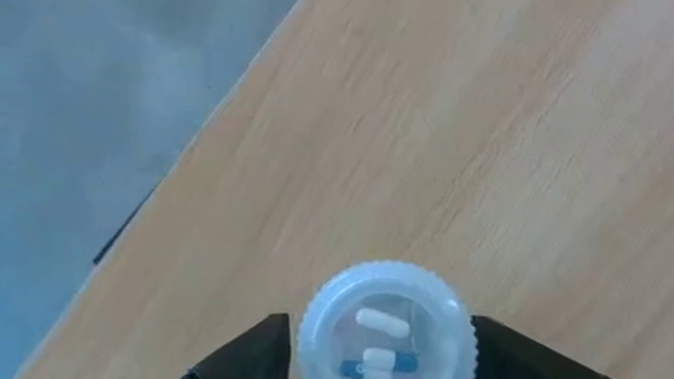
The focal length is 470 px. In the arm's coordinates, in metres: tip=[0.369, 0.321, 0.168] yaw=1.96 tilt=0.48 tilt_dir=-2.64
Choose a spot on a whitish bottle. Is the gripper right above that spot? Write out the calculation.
Whitish bottle: pixel (385, 349)
Going straight down, the gripper lands at: (388, 338)
Offset right in the image ≈ -0.001 m
Offset up in the image ≈ -0.001 m
Image right, in the arm's axes = (cos(yaw), sin(yaw)) = (cos(1.96), sin(1.96)) = (-0.379, 0.925)
Image up, in the arm's axes = (-sin(yaw), cos(yaw)) = (-0.925, -0.379)
Move = offset right × image right + offset up × image up = -0.001 × (-0.379, 0.925) + (-0.001) × (-0.925, -0.379) = (0.001, -0.001) m
New position = tip + move = (0.369, 0.321) + (0.001, -0.001) = (0.370, 0.320) m
Distance to move = √(0.001² + (-0.001)²) = 0.001 m
Lined up (within 0.02 m)? 0.001 < 0.02, so yes
